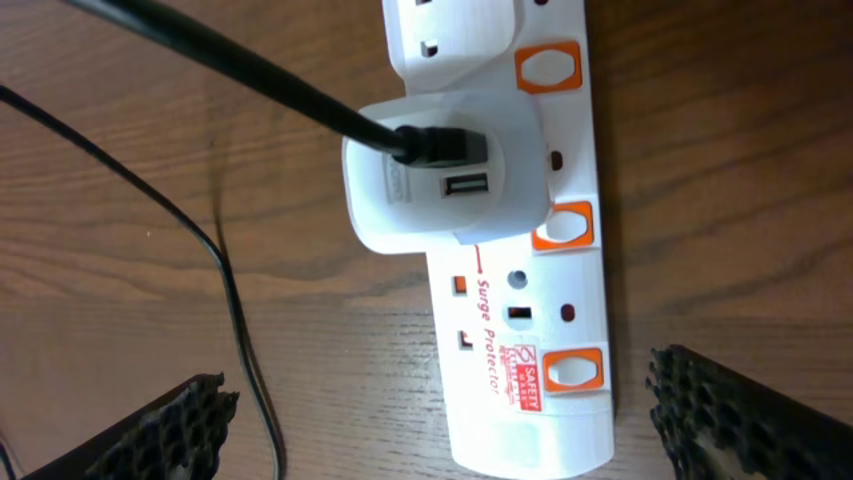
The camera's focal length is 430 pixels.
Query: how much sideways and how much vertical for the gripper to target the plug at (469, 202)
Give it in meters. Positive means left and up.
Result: -0.014, 0.028
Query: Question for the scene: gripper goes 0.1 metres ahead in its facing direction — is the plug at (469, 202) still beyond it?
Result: no
